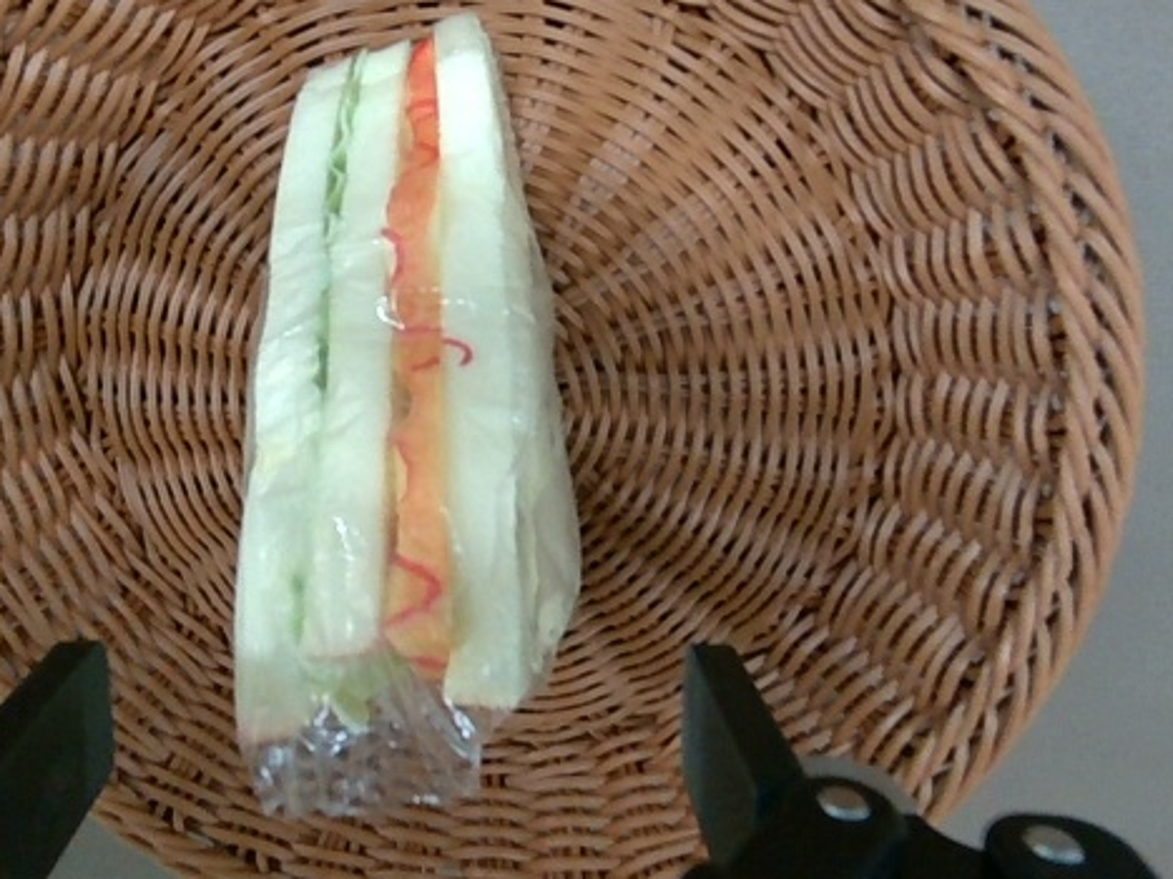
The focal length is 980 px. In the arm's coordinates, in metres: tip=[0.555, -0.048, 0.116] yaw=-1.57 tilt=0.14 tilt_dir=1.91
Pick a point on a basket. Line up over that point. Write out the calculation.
Basket: at (830, 209)
Going straight down, the gripper lands at: (404, 659)
Offset right in the picture ≈ 0.088 m
Offset up in the picture ≈ 0.067 m
Picture right, in the arm's axes = (cos(yaw), sin(yaw)) = (cos(-1.57), sin(-1.57)) = (0.001, -1.000)
Picture up, in the arm's axes = (-sin(yaw), cos(yaw)) = (1.000, 0.001)
Move = offset right × picture right + offset up × picture up = 0.088 × (0.001, -1.000) + 0.067 × (1.000, 0.001) = (0.067, -0.088) m
New position = tip + move = (0.555, -0.048) + (0.067, -0.088) = (0.622, -0.136) m
Length of the move = √(0.067² + (-0.088)²) = 0.111 m
Lined up before moving (within 0.02 m)? 0.111 ≥ 0.02, so no
